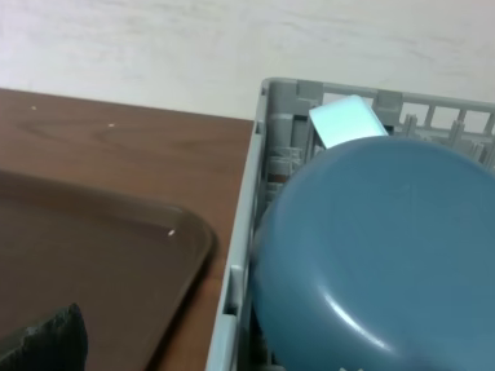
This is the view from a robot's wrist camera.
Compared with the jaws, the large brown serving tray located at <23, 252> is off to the left.
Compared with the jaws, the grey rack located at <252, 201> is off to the left.
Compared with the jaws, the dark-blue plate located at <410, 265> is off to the right.
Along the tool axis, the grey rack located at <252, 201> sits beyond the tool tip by 16.4 centimeters.
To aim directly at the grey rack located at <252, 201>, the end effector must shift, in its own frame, down.
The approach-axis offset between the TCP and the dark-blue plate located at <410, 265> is 10.9 centimeters.
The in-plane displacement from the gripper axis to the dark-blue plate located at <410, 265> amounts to 5.5 centimeters right and 5.7 centimeters down.
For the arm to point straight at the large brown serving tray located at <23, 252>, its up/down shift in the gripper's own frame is 11.3 centimeters down.
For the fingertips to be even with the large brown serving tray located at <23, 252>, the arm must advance 20.3 centimeters.
